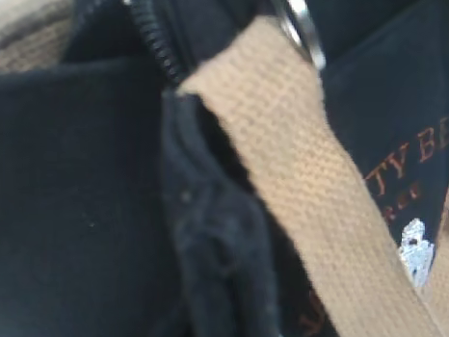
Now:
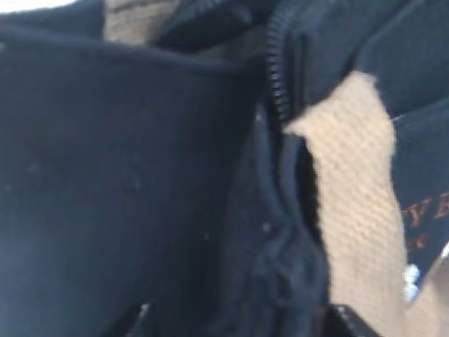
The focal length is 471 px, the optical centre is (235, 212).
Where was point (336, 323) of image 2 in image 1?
on the gripper
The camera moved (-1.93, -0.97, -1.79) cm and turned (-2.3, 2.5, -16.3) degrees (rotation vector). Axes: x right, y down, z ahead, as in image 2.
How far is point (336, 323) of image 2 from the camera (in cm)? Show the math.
Match in image 1: it moves with the camera, so can't triangulate
Depth ~ 10.7 cm
